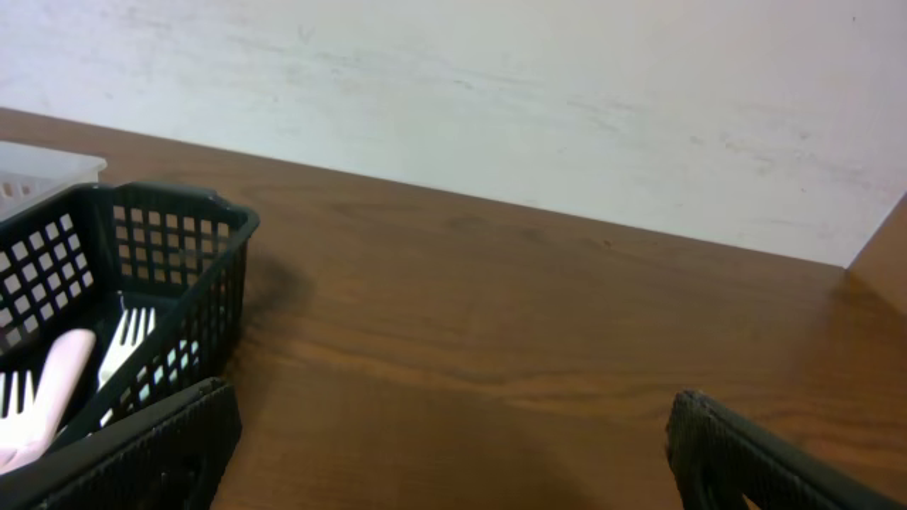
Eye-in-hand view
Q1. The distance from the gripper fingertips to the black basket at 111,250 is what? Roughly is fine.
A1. 34 centimeters

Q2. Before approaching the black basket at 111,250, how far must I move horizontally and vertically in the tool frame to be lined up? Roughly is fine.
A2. left: 24 centimeters, down: 6 centimeters

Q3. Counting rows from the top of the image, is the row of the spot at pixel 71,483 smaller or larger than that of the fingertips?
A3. larger

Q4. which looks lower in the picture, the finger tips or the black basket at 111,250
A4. the finger tips

